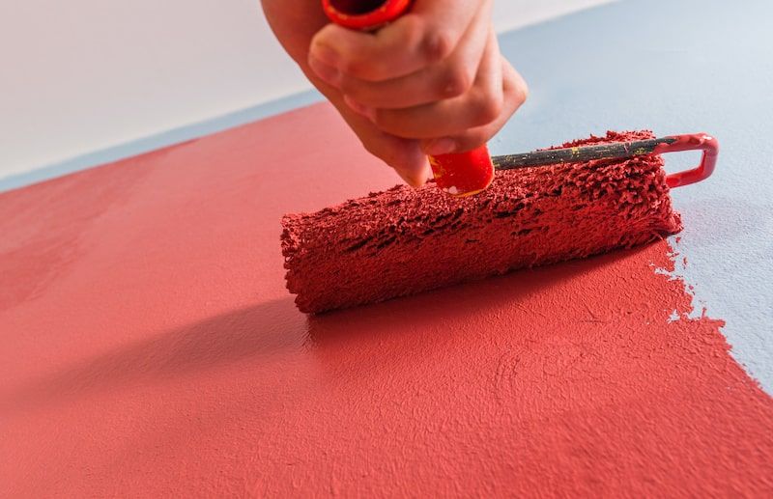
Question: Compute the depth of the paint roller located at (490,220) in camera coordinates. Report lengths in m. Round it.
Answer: 0.53

